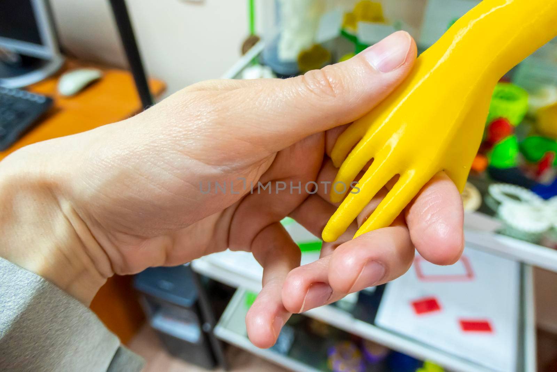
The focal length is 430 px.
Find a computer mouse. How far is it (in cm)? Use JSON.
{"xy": [77, 80], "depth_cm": 82.6}
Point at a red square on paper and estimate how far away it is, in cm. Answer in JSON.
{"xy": [476, 326], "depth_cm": 59.9}
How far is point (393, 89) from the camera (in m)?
0.37
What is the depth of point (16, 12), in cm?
79.2
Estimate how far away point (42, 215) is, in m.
0.44
